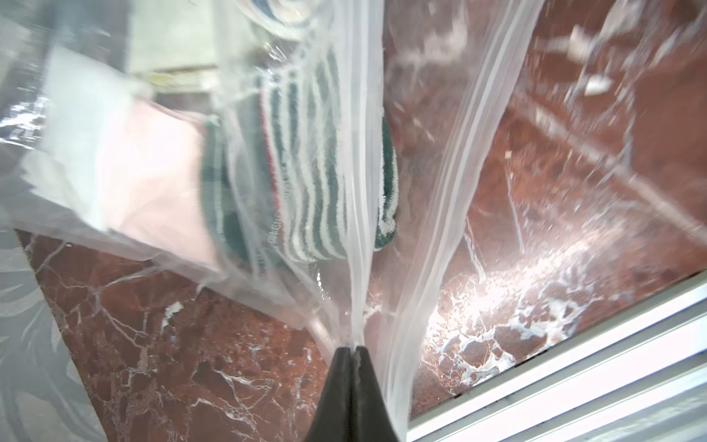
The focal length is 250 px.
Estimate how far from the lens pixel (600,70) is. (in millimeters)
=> 196
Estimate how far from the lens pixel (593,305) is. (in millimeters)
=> 202
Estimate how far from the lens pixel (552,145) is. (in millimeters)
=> 206
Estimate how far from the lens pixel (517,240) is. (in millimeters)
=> 215
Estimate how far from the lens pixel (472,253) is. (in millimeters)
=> 224
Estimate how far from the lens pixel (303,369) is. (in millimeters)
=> 272
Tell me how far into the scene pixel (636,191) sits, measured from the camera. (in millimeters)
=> 192
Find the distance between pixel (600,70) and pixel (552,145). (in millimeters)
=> 62
